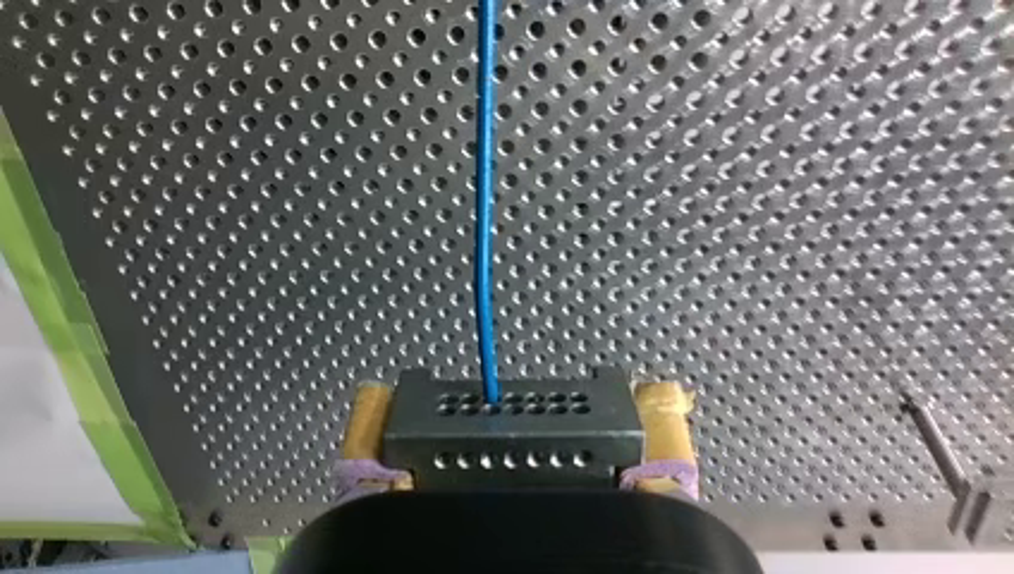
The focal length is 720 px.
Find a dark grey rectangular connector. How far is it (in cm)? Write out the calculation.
Location: (546, 438)
Opposite edges: (385, 430), (639, 427)
Size in the image = √((639 - 385)² + (430 - 427)²) = 254 px
Actual size ≈ 3.9 cm
Depth = focal length · actual size / size in the image = 720 · 3.9 / 254 = 11.1 cm
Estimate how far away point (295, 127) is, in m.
0.395
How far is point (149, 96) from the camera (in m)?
0.390
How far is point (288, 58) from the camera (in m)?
0.374
